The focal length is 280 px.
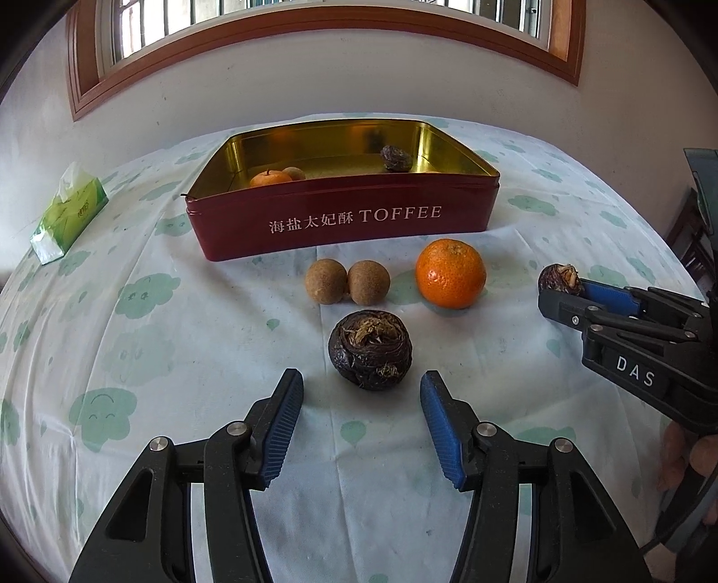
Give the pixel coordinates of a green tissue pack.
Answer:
[67, 213]

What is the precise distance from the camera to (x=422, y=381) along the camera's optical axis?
0.381 feet

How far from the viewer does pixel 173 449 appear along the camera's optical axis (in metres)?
0.064

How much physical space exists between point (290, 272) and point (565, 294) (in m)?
0.177

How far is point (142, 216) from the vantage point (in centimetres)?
23.8

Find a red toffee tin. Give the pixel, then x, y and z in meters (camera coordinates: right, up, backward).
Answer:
(340, 224), at (-0.014, 0.054, -0.184)

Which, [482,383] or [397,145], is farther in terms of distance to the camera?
[397,145]

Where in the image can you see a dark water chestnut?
(368, 350)

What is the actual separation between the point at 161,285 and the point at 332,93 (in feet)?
1.999

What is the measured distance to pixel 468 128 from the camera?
456mm

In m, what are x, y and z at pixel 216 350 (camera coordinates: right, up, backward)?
(-0.080, -0.026, -0.137)

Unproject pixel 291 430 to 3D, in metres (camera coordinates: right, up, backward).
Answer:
(-0.028, -0.051, -0.100)

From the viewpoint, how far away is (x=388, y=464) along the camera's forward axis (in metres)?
0.103

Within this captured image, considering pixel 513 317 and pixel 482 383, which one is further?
pixel 513 317

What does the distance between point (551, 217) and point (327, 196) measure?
247 mm

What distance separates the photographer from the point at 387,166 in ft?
0.915

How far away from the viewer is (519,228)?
0.722 feet

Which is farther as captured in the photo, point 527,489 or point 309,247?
point 309,247

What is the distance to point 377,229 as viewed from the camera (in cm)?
19.3

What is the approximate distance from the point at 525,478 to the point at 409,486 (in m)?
0.052
